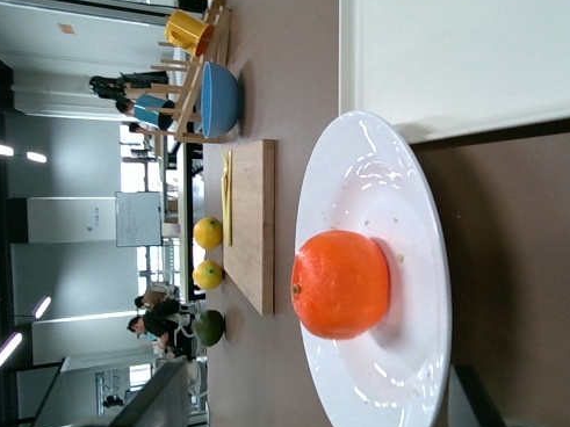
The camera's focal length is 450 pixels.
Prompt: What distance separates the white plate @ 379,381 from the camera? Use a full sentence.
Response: In camera coordinates, the white plate @ 379,381 has a depth of 29.1 centimetres.

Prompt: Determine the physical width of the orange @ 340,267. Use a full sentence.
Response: To grasp the orange @ 340,267, the gripper must open about 6.2 centimetres.

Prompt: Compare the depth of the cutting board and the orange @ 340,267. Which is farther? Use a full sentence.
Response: Between the cutting board and the orange @ 340,267, the one lying at greater depth is the cutting board.

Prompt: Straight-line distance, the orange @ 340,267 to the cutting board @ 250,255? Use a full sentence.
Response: A straight line from the orange @ 340,267 to the cutting board @ 250,255 would be 41.6 centimetres long.

